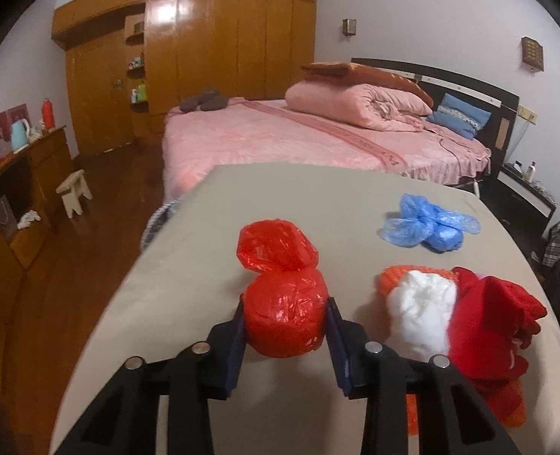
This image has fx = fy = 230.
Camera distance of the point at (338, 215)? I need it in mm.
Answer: 287 millimetres
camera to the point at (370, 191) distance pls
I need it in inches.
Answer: 13.5 inches
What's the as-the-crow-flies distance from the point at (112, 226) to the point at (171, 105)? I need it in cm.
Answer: 196.1 centimetres
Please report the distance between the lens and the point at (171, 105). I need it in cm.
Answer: 237.4 centimetres
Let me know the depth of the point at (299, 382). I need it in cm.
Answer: 13.0 centimetres
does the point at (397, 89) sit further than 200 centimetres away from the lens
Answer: no
